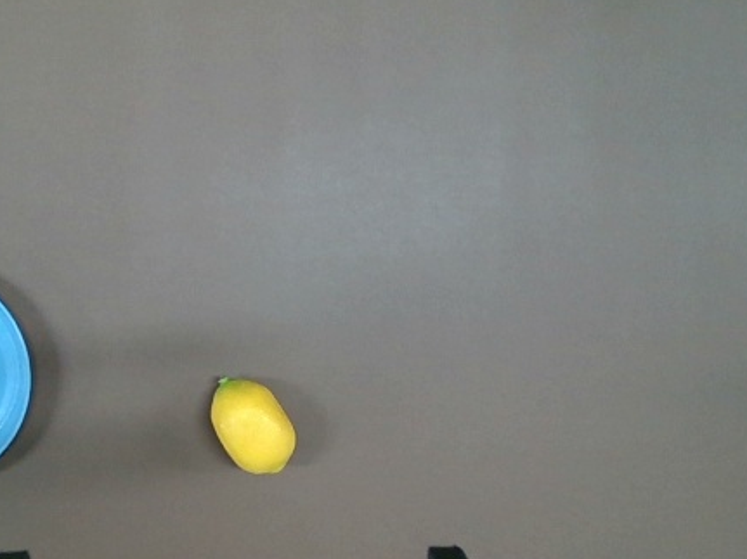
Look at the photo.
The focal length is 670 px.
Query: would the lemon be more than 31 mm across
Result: yes
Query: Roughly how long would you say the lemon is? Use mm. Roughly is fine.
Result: approx. 92 mm
